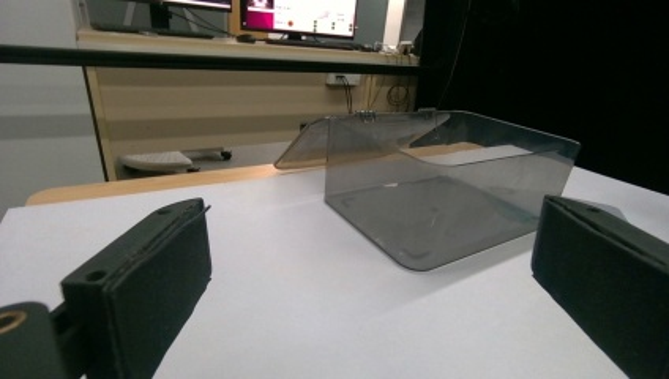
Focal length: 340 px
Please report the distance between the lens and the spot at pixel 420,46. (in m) 1.510 meters
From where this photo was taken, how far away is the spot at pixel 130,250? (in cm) 6.5 centimeters
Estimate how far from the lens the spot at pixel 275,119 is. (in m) 1.532 meters
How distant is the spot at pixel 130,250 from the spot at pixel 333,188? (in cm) 31.3 centimeters
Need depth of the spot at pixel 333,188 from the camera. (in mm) 376 millimeters
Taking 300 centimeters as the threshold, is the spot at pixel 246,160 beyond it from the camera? No
